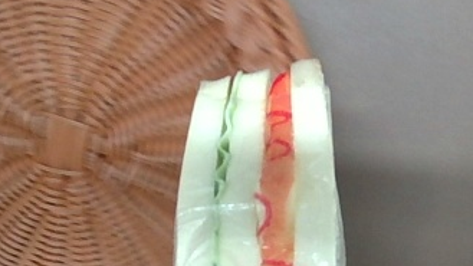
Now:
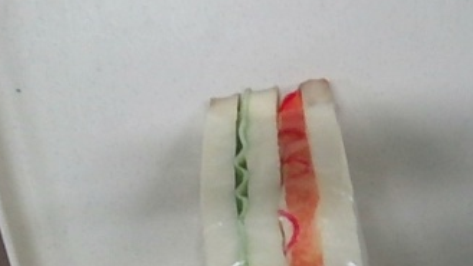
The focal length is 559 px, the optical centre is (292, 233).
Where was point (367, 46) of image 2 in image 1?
out of view
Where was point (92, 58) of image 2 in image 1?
out of view
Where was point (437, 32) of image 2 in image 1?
out of view
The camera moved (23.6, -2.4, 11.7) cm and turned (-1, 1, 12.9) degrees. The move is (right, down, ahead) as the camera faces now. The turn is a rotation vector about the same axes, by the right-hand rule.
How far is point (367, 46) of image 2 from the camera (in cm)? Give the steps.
In image 1: out of view, so can't triangulate
Depth ~ 21.1 cm
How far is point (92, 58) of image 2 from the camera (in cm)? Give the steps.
In image 1: out of view, so can't triangulate
Depth ~ 20.9 cm
